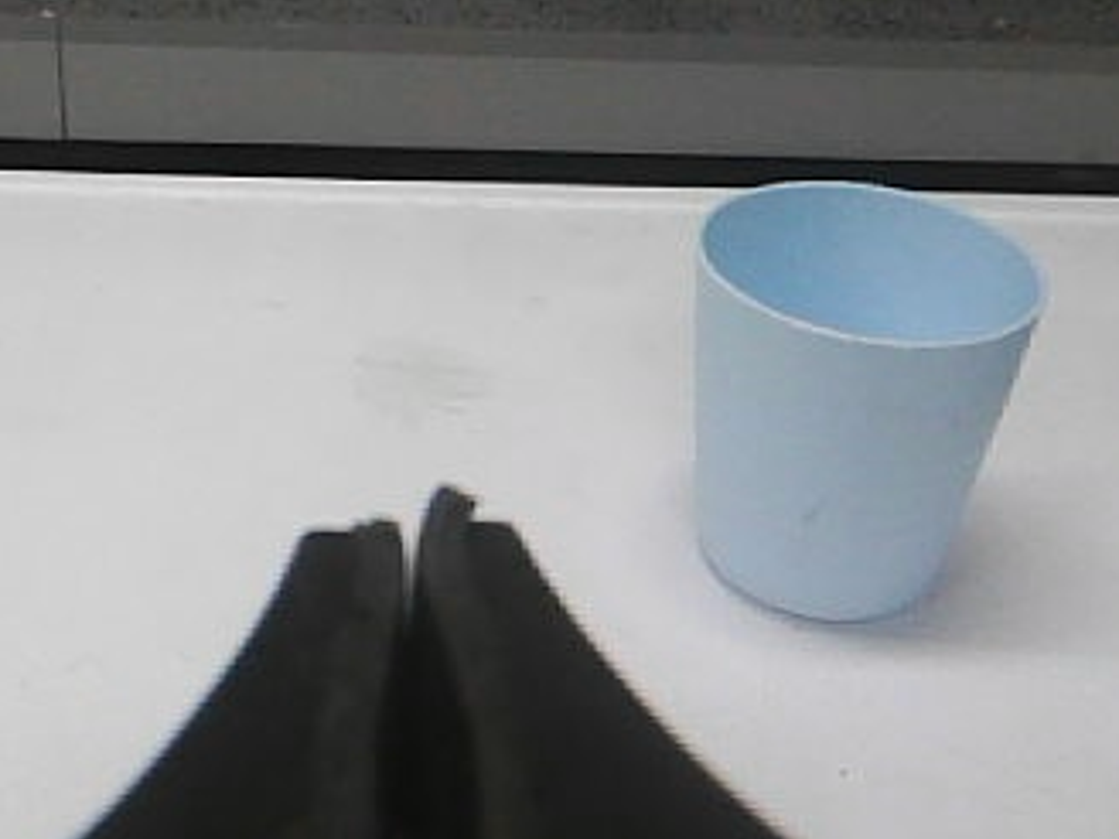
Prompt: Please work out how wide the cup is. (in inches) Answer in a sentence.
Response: From the image, the width of the cup is estimated at 2.6 in.

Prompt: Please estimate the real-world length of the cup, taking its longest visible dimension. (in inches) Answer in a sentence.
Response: Taking its longest dimension, the cup measures about 4.1 in.

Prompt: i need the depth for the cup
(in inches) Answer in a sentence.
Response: The camera is separated from the cup by 13.7 in.

